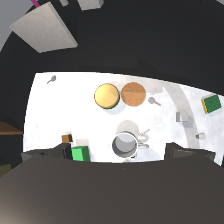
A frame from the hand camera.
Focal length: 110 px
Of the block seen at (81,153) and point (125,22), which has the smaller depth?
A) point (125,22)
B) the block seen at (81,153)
B

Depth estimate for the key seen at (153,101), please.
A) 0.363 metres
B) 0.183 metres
A

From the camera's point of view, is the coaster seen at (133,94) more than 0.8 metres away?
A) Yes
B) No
B

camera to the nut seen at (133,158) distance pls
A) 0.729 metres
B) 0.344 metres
B

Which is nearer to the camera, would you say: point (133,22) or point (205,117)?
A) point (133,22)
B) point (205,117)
B

